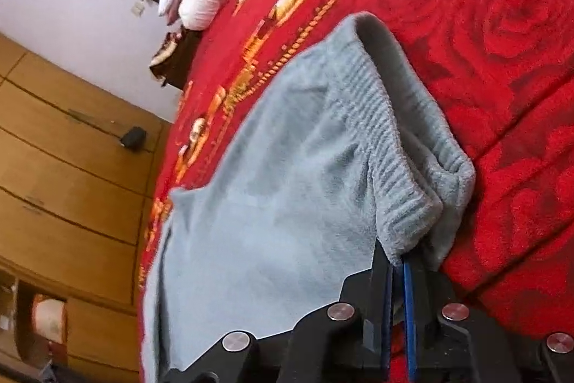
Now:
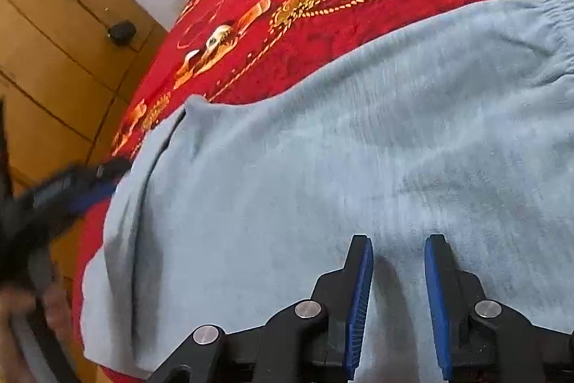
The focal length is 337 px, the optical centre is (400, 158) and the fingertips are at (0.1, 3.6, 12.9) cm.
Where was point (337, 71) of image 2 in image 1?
[234, 147]
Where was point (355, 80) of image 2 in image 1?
[244, 150]
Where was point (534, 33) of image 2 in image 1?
[312, 78]
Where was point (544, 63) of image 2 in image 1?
[325, 97]
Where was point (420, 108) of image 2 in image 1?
[274, 160]
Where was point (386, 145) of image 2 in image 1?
[267, 193]
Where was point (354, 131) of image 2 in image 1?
[251, 188]
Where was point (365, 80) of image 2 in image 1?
[249, 152]
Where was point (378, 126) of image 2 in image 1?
[260, 181]
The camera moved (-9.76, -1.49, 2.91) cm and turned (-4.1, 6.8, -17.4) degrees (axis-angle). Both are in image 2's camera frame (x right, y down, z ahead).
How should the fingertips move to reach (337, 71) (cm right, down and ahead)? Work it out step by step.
Same point in image 1: (234, 147)
Lens distortion: too large to triangulate
Estimated depth ~ 17.2 cm
Right of the camera ~ -3.3 cm
Down from the camera ~ -4.6 cm
Offset = (right, down, depth) - fingertips = (-3.3, -4.6, 17.2) - (0.1, 3.6, 12.9) = (-3.4, -8.2, 4.3) cm
If I closed now, would that point be between the fingertips? no
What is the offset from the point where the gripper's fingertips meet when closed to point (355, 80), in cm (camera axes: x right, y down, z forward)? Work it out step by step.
Same point in image 1: (244, 150)
Lens distortion: too large to triangulate
Estimated depth ~ 16.6 cm
Right of the camera = (x - centre x) * depth / focal length = (355 - 400) * 16.6 / 337 = -2.2 cm
Down from the camera = (y - centre y) * depth / focal length = (80 - 158) * 16.6 / 337 = -3.8 cm
Offset = (right, down, depth) - fingertips = (-2.2, -3.8, 16.6) - (0.1, 3.6, 12.9) = (-2.3, -7.4, 3.7) cm
If I closed now, would that point be between the fingertips? no
